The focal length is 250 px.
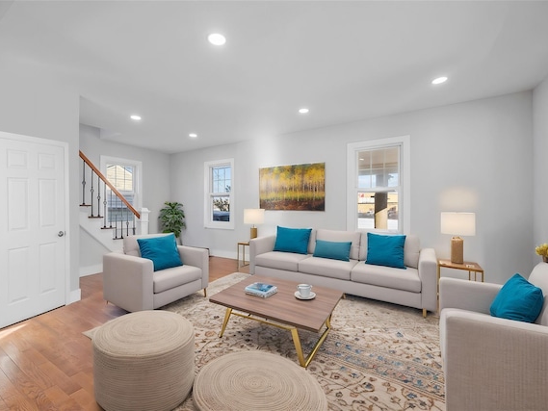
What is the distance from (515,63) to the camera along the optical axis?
8.54 ft

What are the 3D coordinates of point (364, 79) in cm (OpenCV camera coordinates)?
(101, -142, 287)

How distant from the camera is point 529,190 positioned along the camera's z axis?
3.28 m

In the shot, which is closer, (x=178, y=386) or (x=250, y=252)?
(x=178, y=386)

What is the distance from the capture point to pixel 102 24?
190 cm

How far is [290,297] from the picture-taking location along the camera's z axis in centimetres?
238

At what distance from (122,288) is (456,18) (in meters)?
3.95

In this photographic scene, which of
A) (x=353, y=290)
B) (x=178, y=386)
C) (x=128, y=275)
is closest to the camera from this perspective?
(x=178, y=386)

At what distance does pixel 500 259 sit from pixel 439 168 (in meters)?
1.40

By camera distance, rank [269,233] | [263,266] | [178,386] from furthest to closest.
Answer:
[269,233] → [263,266] → [178,386]

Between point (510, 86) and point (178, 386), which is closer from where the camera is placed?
point (178, 386)

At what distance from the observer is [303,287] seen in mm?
2380

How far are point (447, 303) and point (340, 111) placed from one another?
2.84 m

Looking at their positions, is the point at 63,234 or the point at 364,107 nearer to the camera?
the point at 63,234

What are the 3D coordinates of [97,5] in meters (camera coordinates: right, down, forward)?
(-1.24, -1.41, 1.72)

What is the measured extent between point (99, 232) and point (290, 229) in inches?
131

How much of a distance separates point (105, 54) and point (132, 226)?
4026 mm

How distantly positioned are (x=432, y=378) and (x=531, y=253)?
259 centimetres

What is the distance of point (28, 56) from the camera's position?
228 centimetres

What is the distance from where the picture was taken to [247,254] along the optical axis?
5.47 m

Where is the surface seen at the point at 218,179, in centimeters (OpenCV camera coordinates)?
(-137, -63, 604)

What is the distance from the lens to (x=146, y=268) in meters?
2.60

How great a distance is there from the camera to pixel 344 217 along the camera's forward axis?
14.5ft
